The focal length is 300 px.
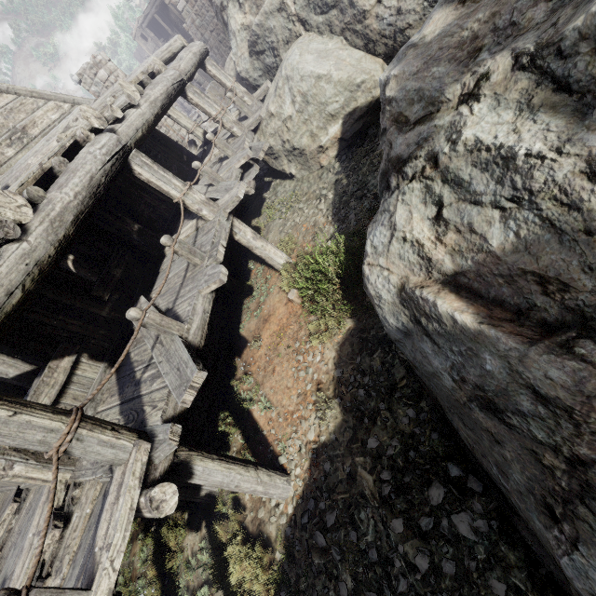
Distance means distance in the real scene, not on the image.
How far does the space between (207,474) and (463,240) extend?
3974 mm

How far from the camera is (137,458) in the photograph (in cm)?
326

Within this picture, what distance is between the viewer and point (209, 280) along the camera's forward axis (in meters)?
4.80

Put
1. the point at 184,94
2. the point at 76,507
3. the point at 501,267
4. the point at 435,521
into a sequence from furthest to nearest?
the point at 184,94, the point at 76,507, the point at 435,521, the point at 501,267

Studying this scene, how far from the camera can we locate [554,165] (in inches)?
67.3

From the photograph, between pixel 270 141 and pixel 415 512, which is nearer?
pixel 415 512

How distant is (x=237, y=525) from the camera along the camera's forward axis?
495 centimetres

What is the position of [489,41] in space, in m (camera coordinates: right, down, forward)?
(1.45, -1.94, 2.25)

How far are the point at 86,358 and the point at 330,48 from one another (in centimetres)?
885

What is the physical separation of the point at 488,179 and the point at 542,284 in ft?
2.61

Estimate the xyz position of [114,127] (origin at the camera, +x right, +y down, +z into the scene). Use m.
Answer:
(-3.44, -3.20, 5.57)

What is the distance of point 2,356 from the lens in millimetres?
7945

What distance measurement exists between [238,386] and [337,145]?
21.6ft

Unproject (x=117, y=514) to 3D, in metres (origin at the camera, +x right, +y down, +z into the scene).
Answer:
(-1.81, 2.18, 3.00)

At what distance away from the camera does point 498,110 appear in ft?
6.67

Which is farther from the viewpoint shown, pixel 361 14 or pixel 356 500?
pixel 361 14

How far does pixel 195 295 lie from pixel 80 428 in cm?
230

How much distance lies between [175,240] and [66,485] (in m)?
4.00

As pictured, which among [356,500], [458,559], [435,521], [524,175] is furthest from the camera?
[356,500]

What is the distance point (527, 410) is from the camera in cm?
197

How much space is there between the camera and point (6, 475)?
402 centimetres

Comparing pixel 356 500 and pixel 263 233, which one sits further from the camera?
pixel 263 233

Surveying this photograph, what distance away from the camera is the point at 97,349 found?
5.59 m
